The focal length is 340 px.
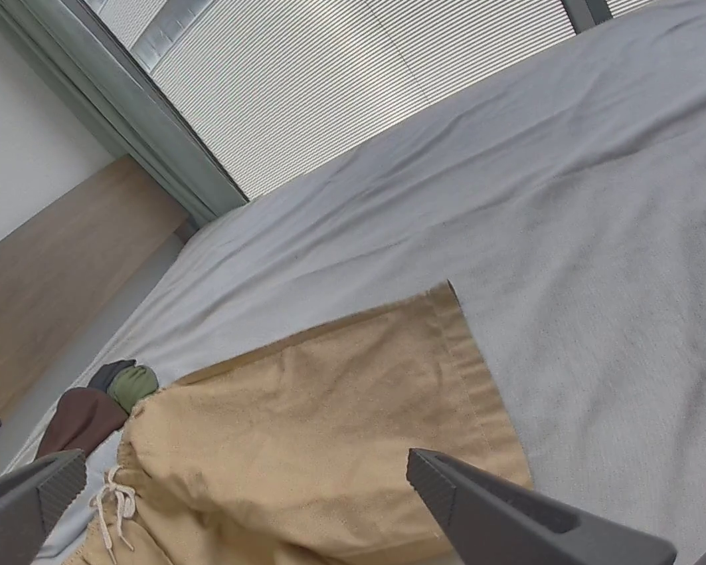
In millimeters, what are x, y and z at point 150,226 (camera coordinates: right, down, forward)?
(-782, -227, 1182)

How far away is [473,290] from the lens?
34.3cm

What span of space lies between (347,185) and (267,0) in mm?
733

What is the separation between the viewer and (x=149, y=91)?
106.4 centimetres

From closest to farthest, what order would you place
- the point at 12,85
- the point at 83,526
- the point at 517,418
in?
the point at 517,418, the point at 83,526, the point at 12,85

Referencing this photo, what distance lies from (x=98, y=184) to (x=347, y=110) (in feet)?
3.160

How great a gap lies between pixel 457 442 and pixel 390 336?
0.446 feet

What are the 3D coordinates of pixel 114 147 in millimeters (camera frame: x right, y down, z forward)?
(-973, -589, 1159)

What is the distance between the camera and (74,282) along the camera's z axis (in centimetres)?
86.1

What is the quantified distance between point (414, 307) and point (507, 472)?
0.190 meters

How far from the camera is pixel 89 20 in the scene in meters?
0.900

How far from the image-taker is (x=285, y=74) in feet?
3.491

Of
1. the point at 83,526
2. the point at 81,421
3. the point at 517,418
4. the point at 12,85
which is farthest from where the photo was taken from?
the point at 12,85

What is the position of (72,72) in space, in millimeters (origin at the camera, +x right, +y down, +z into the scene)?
(-1020, -842, 898)

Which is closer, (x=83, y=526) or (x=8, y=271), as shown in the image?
(x=83, y=526)

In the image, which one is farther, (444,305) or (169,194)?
(169,194)

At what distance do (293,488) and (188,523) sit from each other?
0.130 metres

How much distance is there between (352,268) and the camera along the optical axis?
0.492 metres

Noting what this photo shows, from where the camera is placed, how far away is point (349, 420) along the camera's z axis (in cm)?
29.2

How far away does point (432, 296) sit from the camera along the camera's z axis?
35.6cm

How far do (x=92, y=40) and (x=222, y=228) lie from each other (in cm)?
90.6

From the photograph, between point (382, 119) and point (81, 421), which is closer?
point (81, 421)

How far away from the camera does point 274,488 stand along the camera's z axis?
222mm
